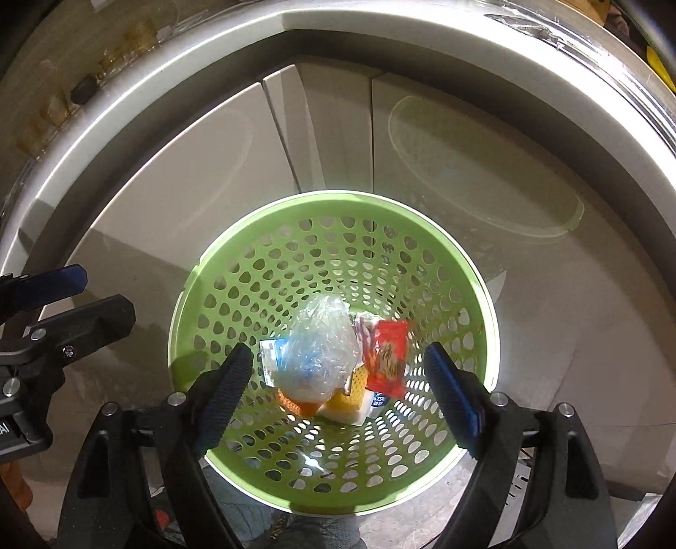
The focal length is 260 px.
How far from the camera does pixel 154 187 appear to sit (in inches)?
6.15

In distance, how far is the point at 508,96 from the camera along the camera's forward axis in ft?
0.264

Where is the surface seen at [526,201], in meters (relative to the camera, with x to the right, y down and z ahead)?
(0.120, -0.049, 0.128)

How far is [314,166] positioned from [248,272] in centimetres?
14.4

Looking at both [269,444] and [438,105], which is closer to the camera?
[438,105]

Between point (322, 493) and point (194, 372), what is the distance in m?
0.152

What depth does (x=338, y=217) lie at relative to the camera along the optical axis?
9.56 inches

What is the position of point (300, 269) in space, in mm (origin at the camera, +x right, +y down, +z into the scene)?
(-44, -10, 316)

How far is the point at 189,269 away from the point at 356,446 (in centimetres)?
27.2

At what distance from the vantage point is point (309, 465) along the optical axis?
7.97 inches

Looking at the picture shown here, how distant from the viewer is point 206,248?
24.5 centimetres

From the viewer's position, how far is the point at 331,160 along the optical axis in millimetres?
269

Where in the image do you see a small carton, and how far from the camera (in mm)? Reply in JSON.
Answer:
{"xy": [270, 352], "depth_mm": 315}

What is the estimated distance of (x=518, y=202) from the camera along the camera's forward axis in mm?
136

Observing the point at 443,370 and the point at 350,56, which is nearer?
the point at 443,370

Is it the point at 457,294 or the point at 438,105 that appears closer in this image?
the point at 438,105

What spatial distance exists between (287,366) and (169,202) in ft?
0.742

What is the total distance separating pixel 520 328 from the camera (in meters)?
0.233
